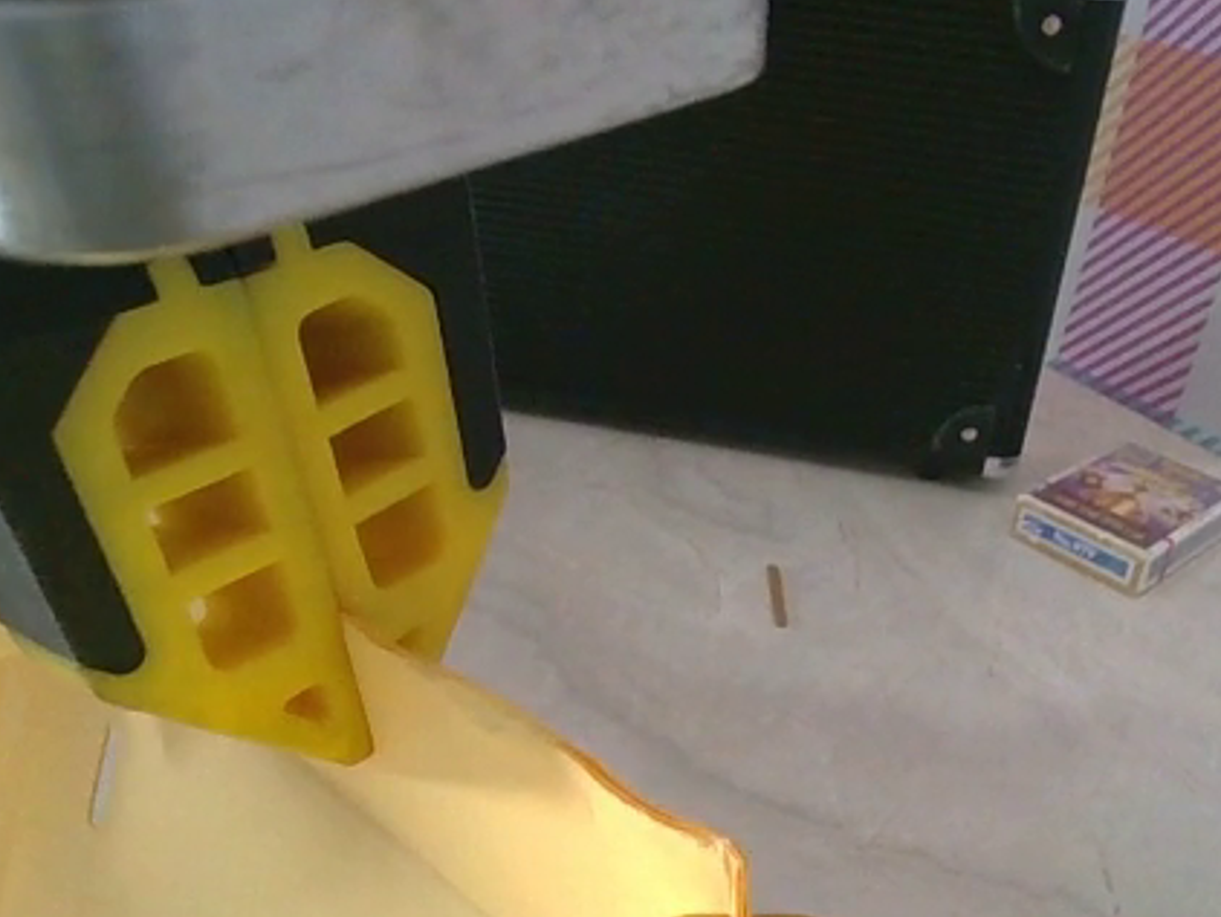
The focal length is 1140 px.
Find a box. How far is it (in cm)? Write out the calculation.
Location: (1135, 513)
Edges: (1056, 478), (1201, 550)
Apparent size = √((1201 − 1056)² + (550 − 478)²) = 162 px
Actual size ≈ 6.4 cm
Distance = focal length × actual size / apparent size = 1140 × 6.4 / 162 = 45.0 cm
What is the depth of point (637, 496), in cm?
47.7
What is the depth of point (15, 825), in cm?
21.4
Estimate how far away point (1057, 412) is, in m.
0.58
